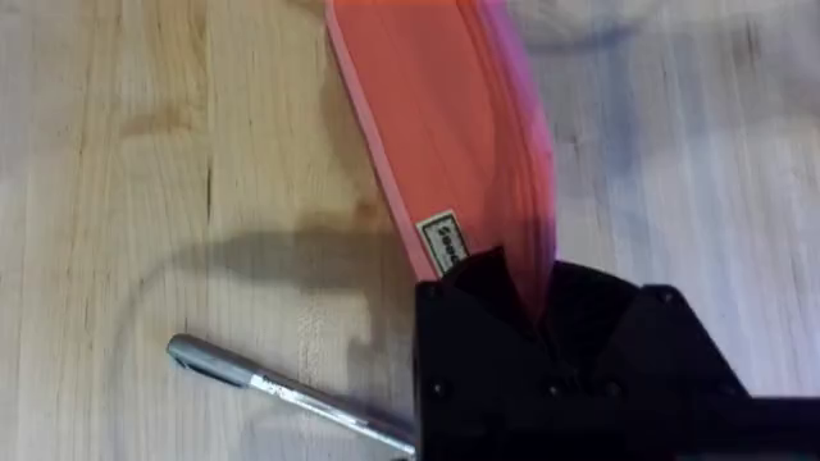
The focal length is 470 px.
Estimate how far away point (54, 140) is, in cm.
25.0
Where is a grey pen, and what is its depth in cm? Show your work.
Position in the image: (214, 363)
Edges: (168, 343), (406, 438)
Span in pixels = √((406 − 168)² + (438 − 343)²) = 256 px
Physical span ≈ 12.9 cm
Depth = focal length × physical span / span in pixels = 470 × 12.9 / 256 = 23.7 cm
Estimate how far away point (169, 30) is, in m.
0.265
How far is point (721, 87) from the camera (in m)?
0.294
